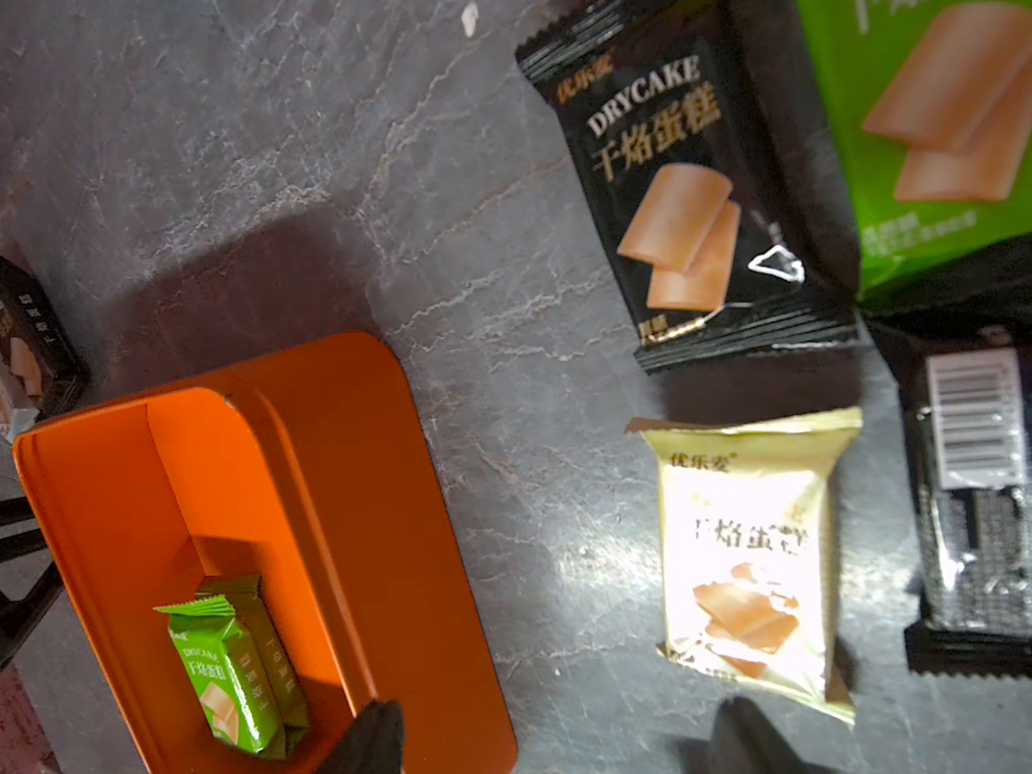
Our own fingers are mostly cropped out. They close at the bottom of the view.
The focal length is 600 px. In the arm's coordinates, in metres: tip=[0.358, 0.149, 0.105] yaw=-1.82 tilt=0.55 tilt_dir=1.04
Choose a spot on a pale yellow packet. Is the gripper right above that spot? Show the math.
Pale yellow packet: at (747, 495)
Spot straight below the gripper: (701, 521)
Error right in the picture: about 0.011 m
Error up in the picture: about 0.010 m
Picture right, in the arm's axes = (cos(yaw), sin(yaw)) = (cos(-1.82), sin(-1.82)) = (-0.247, -0.969)
Picture up, in the arm's axes = (-sin(yaw), cos(yaw)) = (0.969, -0.247)
Move = error right * picture right + error up * picture up = 0.011 * (-0.247, -0.969) + 0.010 * (0.969, -0.247) = (0.007, -0.013) m
New position = tip + move = (0.358, 0.149) + (0.007, -0.013) = (0.365, 0.136) m
Length of the move = sqrt(0.007^2 + (-0.013)^2) = 0.015 m
Lined up (within 0.02 m)? 0.015 < 0.02, so yes
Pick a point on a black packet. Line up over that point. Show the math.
Black packet: at (652, 39)
Spot straight below the gripper: (701, 521)
Error right in the picture: about -0.019 m
Error up in the picture: about 0.106 m
Picture right, in the arm's axes = (cos(yaw), sin(yaw)) = (cos(-1.82), sin(-1.82)) = (-0.247, -0.969)
Picture up, in the arm's axes = (-sin(yaw), cos(yaw)) = (0.969, -0.247)
Move = error right * picture right + error up * picture up = -0.019 * (-0.247, -0.969) + 0.106 * (0.969, -0.247) = (0.107, -0.008) m
New position = tip + move = (0.358, 0.149) + (0.107, -0.008) = (0.465, 0.141) m
Length of the move = sqrt(0.107^2 + (-0.008)^2) = 0.107 m
Lined up already (within 0.02 m)? 0.107 >= 0.02, so no
